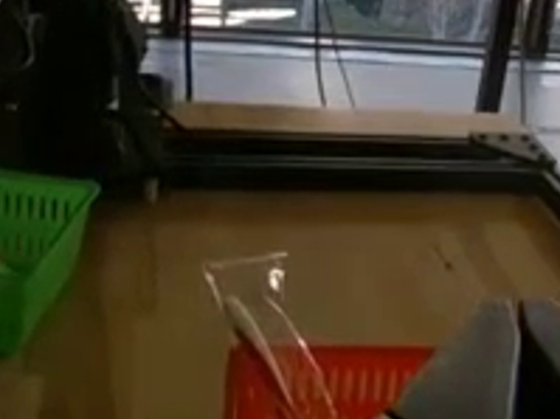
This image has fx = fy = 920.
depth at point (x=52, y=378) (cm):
48.7
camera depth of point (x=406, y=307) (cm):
57.0
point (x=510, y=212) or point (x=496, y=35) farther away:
point (x=496, y=35)
